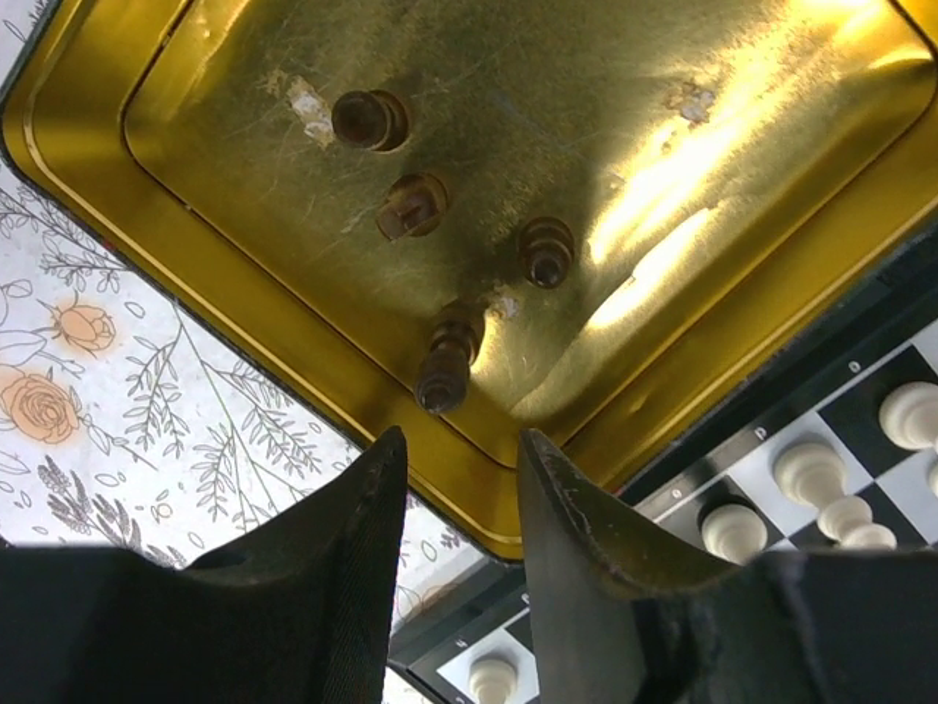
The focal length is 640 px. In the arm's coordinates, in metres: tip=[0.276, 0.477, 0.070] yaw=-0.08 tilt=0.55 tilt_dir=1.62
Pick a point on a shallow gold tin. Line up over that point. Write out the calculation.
Shallow gold tin: at (742, 135)
Spot straight below the gripper: (478, 361)
Offset right in the image: about 0.073 m
Offset up in the image: about 0.067 m
Image right, in the arm's axes = (cos(yaw), sin(yaw)) = (cos(-0.08), sin(-0.08)) = (0.997, -0.080)
Image up, in the arm's axes = (-sin(yaw), cos(yaw)) = (0.080, 0.997)
Move = offset right * image right + offset up * image up = 0.073 * (0.997, -0.080) + 0.067 * (0.080, 0.997) = (0.078, 0.061) m
Goal = tip + move = (0.276, 0.477) + (0.078, 0.061) = (0.354, 0.538) m
Length of the move = sqrt(0.078^2 + 0.061^2) = 0.099 m
Lined up already (within 0.02 m)? 0.099 >= 0.02, so no
